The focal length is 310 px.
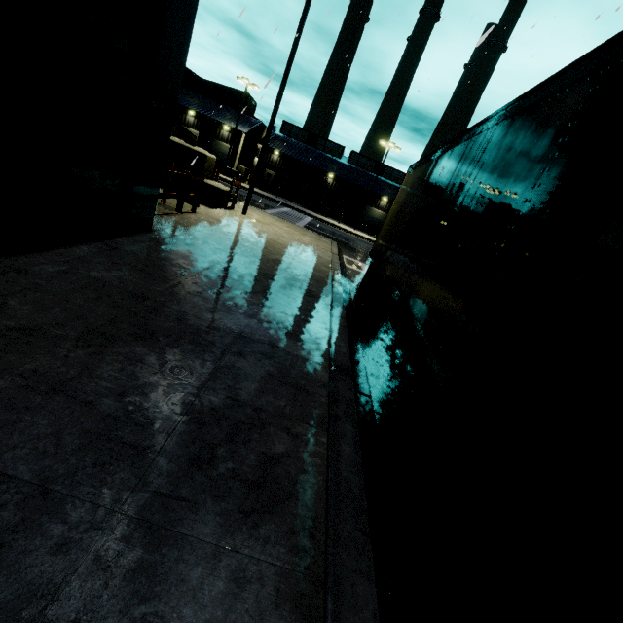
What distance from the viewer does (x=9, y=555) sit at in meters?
1.43

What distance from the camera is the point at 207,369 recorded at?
318 cm

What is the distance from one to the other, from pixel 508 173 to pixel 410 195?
4693mm

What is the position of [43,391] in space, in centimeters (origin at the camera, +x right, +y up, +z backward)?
(-193, -58, -224)

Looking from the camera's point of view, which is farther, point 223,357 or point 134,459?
point 223,357

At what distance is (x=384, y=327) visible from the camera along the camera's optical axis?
25.2 feet

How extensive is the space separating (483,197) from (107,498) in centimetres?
416

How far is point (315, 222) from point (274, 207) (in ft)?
15.4

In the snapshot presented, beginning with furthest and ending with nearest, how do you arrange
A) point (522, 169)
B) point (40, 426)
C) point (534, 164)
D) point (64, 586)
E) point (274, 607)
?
point (522, 169), point (534, 164), point (40, 426), point (274, 607), point (64, 586)

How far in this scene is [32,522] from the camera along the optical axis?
1563mm

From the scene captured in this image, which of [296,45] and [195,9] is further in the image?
[296,45]

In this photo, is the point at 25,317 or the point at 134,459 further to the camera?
the point at 25,317

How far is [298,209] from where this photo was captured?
3281 centimetres

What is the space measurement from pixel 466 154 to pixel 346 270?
790 cm

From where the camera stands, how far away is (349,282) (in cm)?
1087

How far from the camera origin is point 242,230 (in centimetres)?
1062

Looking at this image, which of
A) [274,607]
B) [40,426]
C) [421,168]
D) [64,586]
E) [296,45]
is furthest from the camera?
[296,45]

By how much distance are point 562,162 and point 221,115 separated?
45.6 meters

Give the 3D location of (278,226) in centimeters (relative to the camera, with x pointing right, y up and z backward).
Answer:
(-157, 409, -1497)

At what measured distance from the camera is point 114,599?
4.69 feet

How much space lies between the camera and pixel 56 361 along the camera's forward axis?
253cm

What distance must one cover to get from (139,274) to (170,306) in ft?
3.08

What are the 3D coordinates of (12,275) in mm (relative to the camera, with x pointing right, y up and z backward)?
(-3209, 381, -3340)
